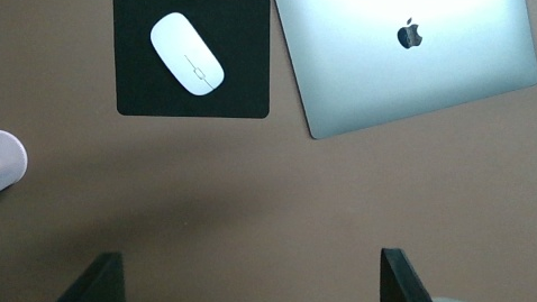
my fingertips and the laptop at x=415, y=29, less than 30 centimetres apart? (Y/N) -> N.
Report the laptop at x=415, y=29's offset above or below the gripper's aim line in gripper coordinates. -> Up: 11.2 centimetres.
